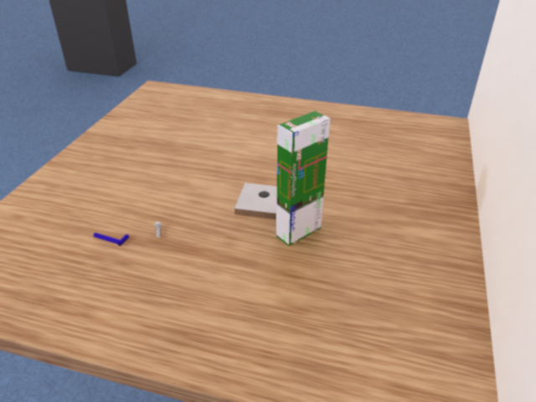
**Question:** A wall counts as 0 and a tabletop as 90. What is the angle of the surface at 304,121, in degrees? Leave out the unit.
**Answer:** 90

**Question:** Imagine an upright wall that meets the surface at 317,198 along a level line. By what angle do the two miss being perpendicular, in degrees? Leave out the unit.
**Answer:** 90

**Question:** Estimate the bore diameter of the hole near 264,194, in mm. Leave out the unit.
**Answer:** 18

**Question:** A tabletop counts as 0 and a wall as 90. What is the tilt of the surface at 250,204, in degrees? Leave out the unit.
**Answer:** 0

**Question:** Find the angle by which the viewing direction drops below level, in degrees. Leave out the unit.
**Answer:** 37

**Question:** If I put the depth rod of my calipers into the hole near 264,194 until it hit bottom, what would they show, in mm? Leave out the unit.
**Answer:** 10

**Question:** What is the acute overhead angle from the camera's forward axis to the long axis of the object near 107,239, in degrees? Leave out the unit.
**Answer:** 68

